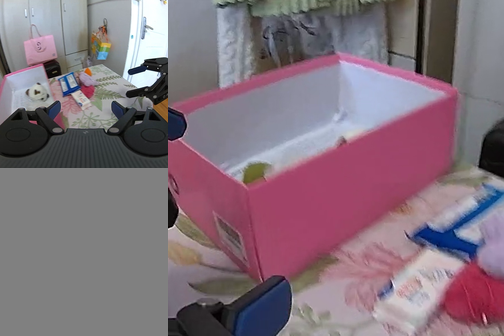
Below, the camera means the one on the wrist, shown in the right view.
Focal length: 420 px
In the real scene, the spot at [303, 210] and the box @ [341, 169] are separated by 0.049 m, point to point.
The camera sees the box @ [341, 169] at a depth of 0.371 m.
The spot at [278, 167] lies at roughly 0.535 m from the camera.
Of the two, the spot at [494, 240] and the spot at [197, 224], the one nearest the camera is the spot at [494, 240].
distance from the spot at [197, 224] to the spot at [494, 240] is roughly 0.293 m
